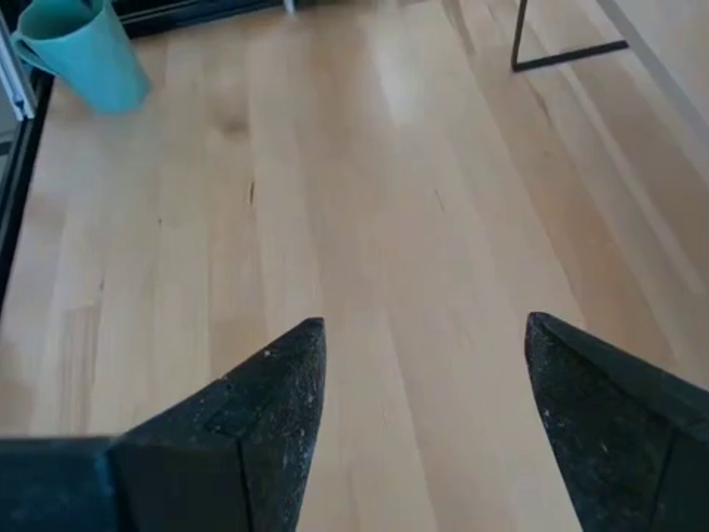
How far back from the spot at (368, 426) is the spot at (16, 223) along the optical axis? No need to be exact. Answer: 15 cm.
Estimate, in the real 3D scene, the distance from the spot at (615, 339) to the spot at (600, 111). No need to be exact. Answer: 23 cm.
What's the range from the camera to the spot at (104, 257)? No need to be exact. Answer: 44 cm.
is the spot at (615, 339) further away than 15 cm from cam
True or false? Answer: True.
